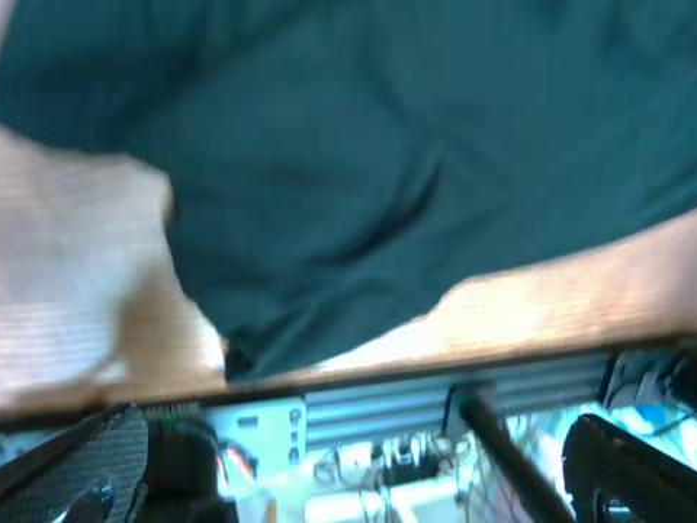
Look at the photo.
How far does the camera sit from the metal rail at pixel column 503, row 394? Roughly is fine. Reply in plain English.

The camera is separated from the metal rail at pixel column 503, row 394 by 43 cm.

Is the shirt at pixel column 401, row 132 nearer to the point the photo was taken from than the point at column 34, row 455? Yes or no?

No

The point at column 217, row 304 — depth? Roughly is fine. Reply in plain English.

The distance between the lens and the point at column 217, row 304 is 33 cm.

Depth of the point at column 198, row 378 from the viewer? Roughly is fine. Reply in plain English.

The point at column 198, row 378 sits 36 cm from the camera.

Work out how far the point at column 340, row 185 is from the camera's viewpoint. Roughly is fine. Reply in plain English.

The point at column 340, row 185 appears at a camera distance of 33 cm.

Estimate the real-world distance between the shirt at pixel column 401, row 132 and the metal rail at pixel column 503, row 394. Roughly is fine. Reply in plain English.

The distance of the shirt at pixel column 401, row 132 from the metal rail at pixel column 503, row 394 is about 26 cm.

